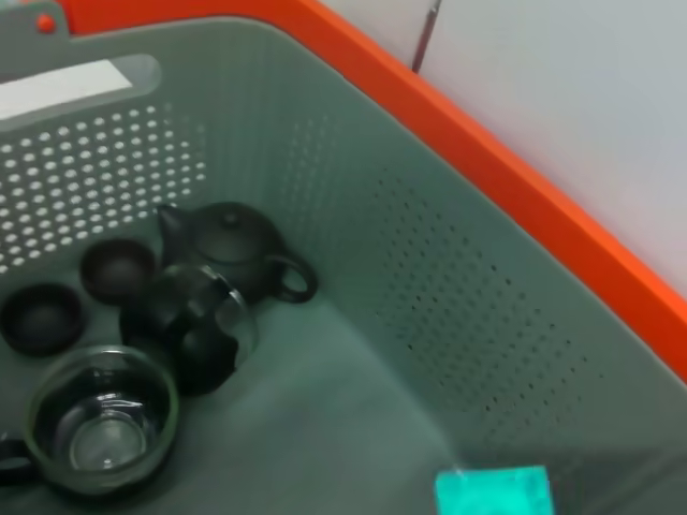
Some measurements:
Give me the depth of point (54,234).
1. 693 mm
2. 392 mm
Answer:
2
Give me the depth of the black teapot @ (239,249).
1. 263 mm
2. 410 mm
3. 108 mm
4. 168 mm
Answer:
2
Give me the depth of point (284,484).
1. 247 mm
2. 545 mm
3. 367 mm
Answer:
3
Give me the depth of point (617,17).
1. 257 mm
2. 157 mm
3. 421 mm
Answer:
1
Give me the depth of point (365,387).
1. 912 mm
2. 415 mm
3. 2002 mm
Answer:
2
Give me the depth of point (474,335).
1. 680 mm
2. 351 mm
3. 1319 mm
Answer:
2
